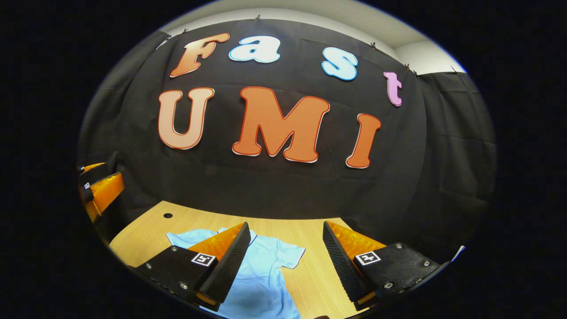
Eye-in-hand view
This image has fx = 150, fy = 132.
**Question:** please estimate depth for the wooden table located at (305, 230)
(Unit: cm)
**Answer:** approx. 60.9 cm

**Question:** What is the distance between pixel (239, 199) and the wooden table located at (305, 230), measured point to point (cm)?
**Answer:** approx. 35.7 cm

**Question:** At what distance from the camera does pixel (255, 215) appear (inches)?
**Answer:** approx. 26.1 in

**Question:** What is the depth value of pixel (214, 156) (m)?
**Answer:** approx. 0.534 m

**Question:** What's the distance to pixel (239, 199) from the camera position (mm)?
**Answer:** approx. 623 mm

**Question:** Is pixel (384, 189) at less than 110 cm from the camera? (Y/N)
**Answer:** Y

